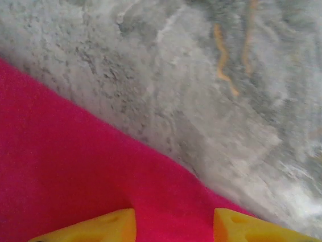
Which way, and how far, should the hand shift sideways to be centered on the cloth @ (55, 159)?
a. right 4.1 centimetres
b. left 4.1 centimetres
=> b
